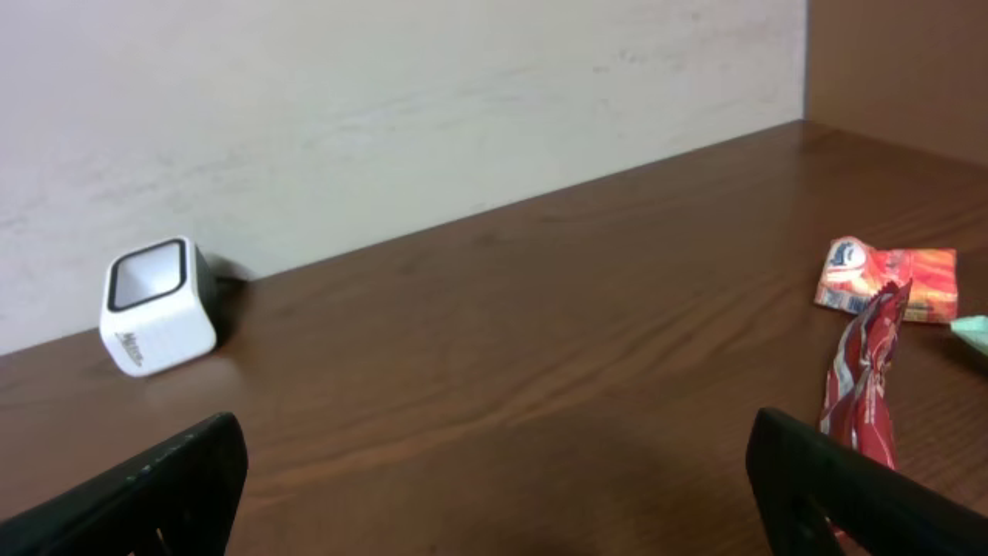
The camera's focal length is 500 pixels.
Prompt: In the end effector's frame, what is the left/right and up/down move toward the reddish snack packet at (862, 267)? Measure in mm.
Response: right by 239mm; down by 57mm

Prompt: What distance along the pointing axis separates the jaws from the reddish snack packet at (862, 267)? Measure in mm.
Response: ~223mm

